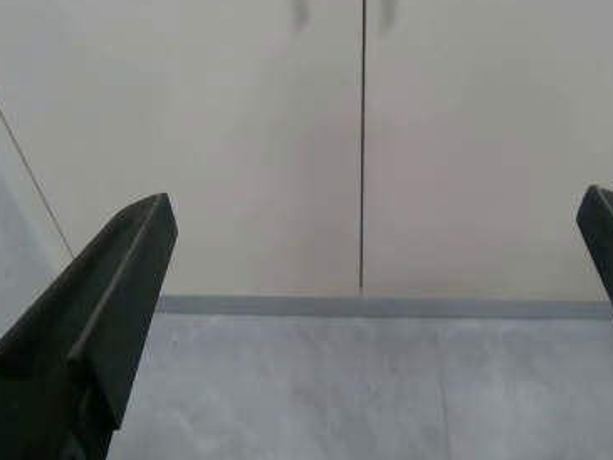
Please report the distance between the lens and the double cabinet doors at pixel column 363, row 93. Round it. 60 centimeters
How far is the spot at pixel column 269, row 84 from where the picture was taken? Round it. 60 centimeters
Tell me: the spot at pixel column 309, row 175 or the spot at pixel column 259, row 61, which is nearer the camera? The spot at pixel column 259, row 61
